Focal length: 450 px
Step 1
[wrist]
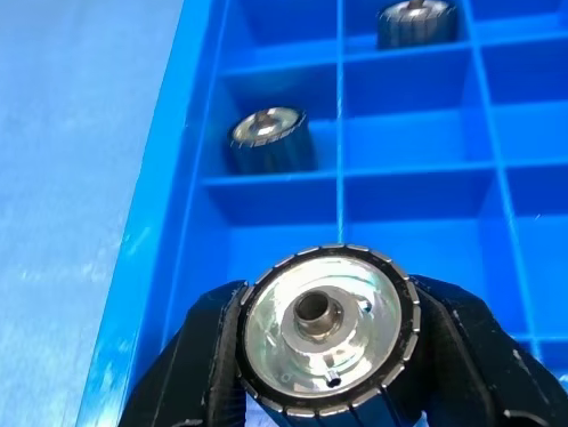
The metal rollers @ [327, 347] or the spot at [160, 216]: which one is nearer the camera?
The nearer one is the metal rollers @ [327, 347].
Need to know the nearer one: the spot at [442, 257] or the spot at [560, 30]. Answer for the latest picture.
Pretty sure it's the spot at [442, 257].
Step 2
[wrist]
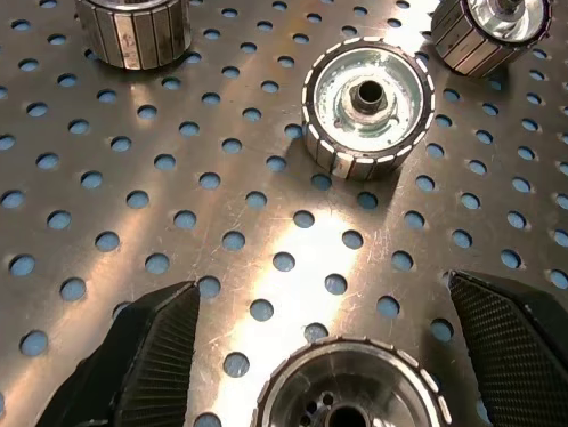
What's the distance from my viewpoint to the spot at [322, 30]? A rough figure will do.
Its depth is about 180 millimeters.
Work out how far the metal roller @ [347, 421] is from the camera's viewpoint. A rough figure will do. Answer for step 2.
88 millimeters.
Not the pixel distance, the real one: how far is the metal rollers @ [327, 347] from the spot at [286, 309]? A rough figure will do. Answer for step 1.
The distance is about 12 millimeters.
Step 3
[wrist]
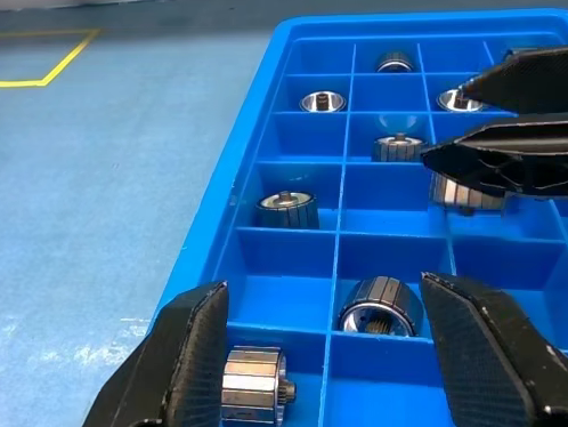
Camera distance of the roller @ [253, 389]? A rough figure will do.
Somewhere near 152 millimeters.
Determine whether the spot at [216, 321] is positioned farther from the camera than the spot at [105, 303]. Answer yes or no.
no
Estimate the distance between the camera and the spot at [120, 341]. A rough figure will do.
236 millimeters.
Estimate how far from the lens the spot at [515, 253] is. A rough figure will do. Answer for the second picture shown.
Around 135 millimeters.
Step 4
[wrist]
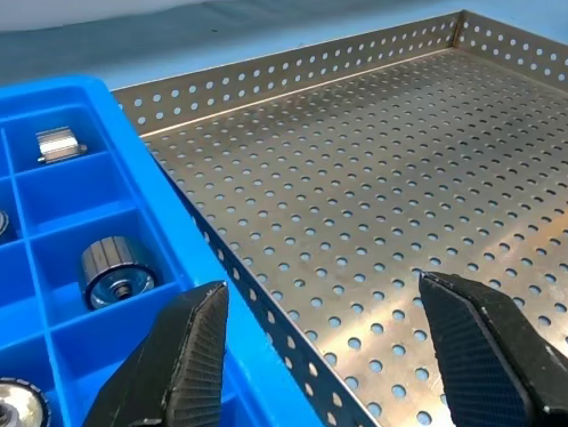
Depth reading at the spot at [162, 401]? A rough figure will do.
The camera is 64 millimeters from the spot at [162, 401].
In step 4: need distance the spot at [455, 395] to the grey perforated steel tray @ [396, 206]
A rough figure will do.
My estimate is 225 millimeters.
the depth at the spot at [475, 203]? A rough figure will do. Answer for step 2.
Roughly 144 millimeters.
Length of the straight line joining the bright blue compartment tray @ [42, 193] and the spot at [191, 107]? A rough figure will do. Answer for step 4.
Close to 173 millimeters.
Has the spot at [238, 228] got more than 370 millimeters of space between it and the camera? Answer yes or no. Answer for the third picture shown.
no
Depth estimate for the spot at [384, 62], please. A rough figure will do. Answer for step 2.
Maybe 135 millimeters.
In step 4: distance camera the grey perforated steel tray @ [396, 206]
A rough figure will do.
Roughly 305 millimeters from the viewpoint.
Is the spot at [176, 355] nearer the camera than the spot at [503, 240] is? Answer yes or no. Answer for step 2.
yes
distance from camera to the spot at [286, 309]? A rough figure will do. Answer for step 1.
I'd estimate 90 millimeters.
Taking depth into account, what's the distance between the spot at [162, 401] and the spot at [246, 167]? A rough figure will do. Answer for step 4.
Roughly 278 millimeters.
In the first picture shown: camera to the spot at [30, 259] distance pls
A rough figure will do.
That's 220 millimeters.
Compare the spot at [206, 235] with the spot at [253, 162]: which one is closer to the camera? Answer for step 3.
The spot at [206, 235], I think.
